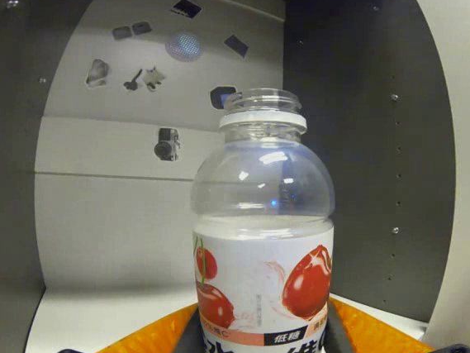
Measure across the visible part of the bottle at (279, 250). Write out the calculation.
Physical size: about 5.7 cm
Endpoints: (193, 254), (332, 248)
Size in pixels = sqrt((332 - 193)^2 + (254 - 248)^2) = 139 px
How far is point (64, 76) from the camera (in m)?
0.243
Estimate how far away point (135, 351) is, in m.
0.083
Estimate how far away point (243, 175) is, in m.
0.101
